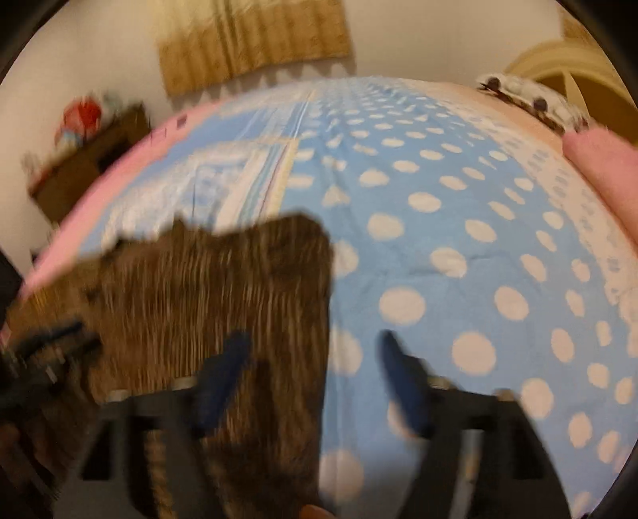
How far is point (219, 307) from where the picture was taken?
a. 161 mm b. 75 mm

a

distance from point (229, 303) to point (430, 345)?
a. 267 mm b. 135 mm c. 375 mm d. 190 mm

b

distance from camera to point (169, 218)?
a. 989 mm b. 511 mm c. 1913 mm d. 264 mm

d

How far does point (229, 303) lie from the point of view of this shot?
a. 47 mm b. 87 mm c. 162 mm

c

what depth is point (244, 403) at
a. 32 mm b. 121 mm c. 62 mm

b

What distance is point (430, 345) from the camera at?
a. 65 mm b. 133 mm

b

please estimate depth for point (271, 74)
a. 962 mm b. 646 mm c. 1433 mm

c

